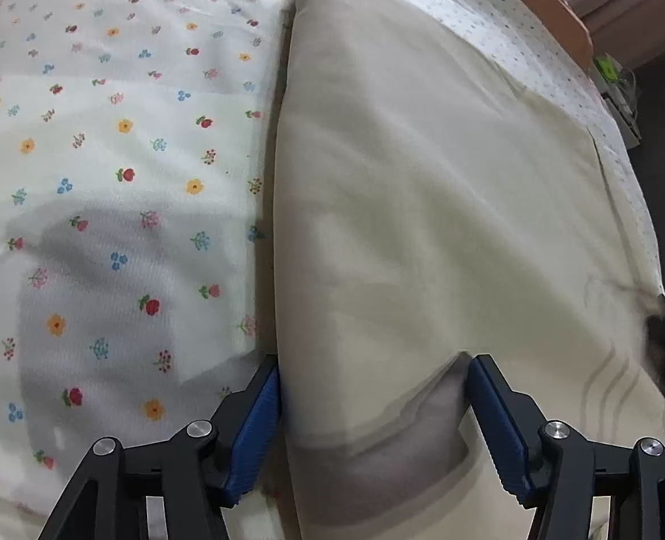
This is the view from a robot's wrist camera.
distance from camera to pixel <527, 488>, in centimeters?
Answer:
5.7 centimeters
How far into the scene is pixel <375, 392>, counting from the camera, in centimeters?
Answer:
10.4 centimeters
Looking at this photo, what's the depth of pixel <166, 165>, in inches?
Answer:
4.8 inches
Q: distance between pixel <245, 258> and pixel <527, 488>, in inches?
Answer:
4.5 inches
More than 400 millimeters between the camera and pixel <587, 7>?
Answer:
Yep
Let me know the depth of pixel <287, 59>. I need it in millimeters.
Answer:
169 millimeters
